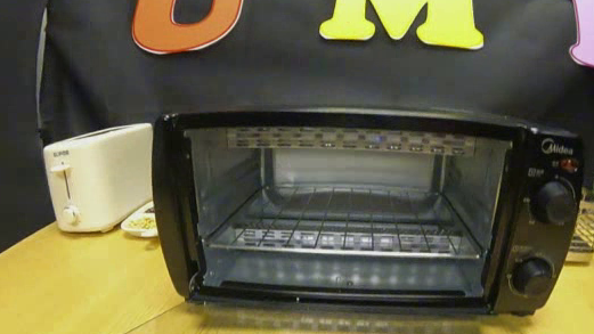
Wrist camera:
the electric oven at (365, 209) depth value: 42.4 centimeters
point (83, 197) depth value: 46.3 centimeters
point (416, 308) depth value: 25.4 centimeters
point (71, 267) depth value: 38.0 centimeters
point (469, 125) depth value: 22.3 centimeters
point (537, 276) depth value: 21.3 centimeters
